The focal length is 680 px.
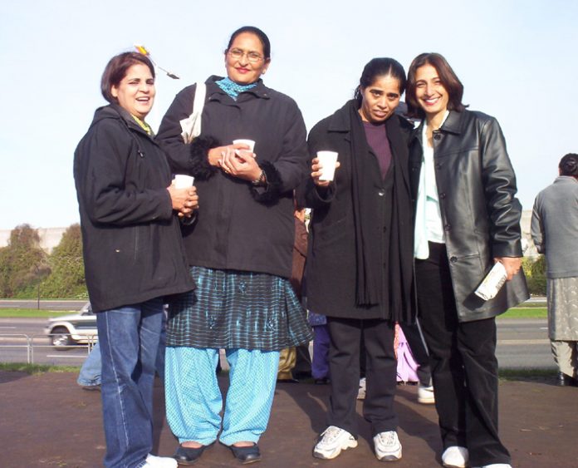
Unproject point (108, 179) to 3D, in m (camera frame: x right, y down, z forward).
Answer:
(-0.83, -0.25, 3.13)

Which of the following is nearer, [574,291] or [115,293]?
[115,293]

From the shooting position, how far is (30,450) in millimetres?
3877

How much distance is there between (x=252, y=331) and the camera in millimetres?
3766

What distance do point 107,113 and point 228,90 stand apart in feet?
2.76

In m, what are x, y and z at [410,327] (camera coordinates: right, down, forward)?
(1.00, 0.77, 5.58)

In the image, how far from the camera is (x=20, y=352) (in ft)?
51.7

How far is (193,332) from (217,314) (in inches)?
6.5

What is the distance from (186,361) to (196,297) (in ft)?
1.16

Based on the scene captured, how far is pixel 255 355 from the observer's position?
12.5 ft

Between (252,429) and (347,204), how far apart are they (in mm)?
1365

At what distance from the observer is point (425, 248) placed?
144 inches

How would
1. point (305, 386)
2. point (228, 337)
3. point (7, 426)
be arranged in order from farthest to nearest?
point (305, 386)
point (7, 426)
point (228, 337)

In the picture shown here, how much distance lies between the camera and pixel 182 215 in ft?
11.6

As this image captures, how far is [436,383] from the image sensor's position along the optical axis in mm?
3703

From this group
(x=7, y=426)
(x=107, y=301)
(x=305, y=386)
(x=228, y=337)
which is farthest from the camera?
(x=305, y=386)

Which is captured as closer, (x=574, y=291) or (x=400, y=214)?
(x=400, y=214)

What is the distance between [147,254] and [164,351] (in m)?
0.78

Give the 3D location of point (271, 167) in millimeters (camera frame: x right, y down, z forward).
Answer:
(-97, -359, 3672)

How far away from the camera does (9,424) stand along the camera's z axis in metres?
4.54

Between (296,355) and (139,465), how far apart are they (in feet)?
11.8

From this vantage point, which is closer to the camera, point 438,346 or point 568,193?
point 438,346

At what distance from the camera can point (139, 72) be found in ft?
11.2
